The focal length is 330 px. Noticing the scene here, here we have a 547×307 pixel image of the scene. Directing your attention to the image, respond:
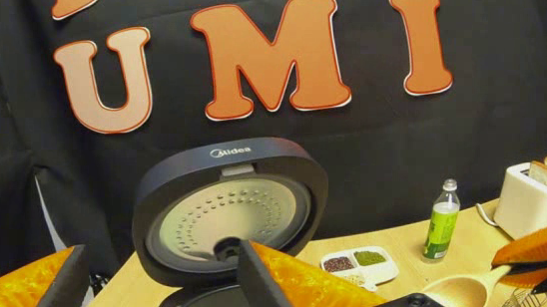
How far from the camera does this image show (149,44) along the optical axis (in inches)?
28.70

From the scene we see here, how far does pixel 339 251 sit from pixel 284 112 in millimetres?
403

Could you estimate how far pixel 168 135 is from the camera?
80.0 centimetres

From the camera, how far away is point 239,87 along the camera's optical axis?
0.756m

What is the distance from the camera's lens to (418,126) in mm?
771

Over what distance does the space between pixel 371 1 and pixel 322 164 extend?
0.473 m

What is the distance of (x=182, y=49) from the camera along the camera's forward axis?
732 millimetres

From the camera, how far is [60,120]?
83.4 cm

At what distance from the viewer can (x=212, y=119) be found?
2.567 feet

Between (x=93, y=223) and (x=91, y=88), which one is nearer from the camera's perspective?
(x=91, y=88)

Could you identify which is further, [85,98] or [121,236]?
[121,236]

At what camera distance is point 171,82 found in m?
0.757

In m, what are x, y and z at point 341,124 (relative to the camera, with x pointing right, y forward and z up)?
(0.171, 0.774, 0.075)

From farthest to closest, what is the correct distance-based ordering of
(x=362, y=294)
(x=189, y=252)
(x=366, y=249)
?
(x=366, y=249) > (x=189, y=252) > (x=362, y=294)

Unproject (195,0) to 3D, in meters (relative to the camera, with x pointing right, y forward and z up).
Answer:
(-0.173, 0.699, 0.435)

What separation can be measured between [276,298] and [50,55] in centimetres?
101.3

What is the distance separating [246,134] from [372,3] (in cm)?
49.7

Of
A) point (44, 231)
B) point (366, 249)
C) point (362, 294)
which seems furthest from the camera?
point (44, 231)

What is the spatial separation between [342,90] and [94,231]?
96.4cm

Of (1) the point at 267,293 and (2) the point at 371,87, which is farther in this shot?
(2) the point at 371,87

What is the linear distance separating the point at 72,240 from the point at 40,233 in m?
0.143

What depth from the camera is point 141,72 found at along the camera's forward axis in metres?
0.751

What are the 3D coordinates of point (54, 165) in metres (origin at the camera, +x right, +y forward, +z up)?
(-0.712, 0.874, -0.067)
